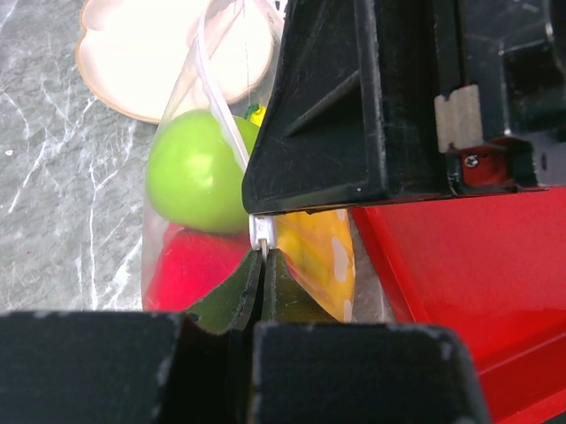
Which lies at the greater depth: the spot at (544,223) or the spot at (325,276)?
spot at (544,223)

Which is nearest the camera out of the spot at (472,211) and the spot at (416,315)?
spot at (416,315)

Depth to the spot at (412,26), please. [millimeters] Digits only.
67

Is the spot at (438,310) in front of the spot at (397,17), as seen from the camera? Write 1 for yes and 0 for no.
0

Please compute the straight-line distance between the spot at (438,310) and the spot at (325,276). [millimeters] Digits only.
211

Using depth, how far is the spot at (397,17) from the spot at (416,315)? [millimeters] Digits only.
251

